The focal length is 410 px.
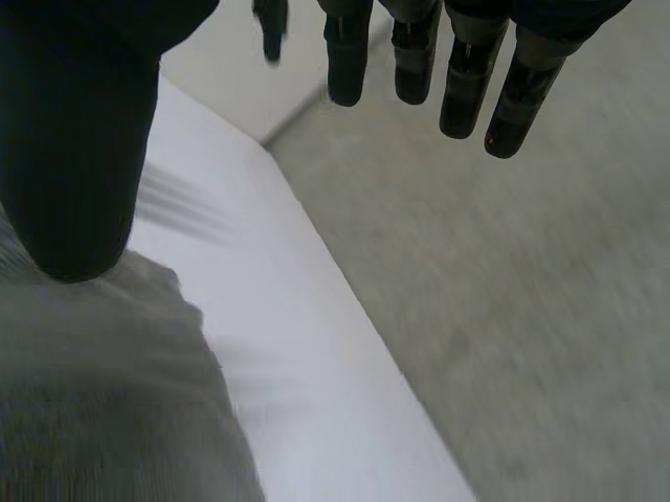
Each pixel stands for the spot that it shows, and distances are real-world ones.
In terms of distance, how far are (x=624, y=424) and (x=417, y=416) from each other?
265 mm

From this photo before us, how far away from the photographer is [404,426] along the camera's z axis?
1.804ft

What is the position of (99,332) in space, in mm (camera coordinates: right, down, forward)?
(-137, 50, 243)

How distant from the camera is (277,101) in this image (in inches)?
34.35

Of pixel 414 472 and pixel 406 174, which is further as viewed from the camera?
pixel 406 174

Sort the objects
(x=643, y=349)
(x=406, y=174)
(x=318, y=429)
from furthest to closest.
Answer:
(x=406, y=174), (x=643, y=349), (x=318, y=429)

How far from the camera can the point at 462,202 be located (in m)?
0.698

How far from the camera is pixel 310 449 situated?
0.354 m

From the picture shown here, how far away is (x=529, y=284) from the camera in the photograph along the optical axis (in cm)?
61.9

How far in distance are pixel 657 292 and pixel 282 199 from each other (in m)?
0.596

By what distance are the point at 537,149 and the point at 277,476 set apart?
60.7cm

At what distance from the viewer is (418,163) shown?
75.5 cm

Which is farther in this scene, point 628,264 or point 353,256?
point 353,256

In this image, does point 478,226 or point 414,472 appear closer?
point 414,472

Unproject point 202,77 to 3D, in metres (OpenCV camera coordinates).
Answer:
(-0.234, -0.309, 0.747)

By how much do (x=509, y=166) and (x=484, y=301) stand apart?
0.225m

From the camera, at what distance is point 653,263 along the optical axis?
0.549 m

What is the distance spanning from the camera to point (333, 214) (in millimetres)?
822

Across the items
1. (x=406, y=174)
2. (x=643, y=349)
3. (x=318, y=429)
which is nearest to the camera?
(x=318, y=429)

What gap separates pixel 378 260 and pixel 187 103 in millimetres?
437

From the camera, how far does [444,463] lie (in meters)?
0.579

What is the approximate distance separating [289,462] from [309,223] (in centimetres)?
54.7

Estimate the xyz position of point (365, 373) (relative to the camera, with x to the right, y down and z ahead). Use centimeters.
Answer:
(4.7, 17.2, 56.1)
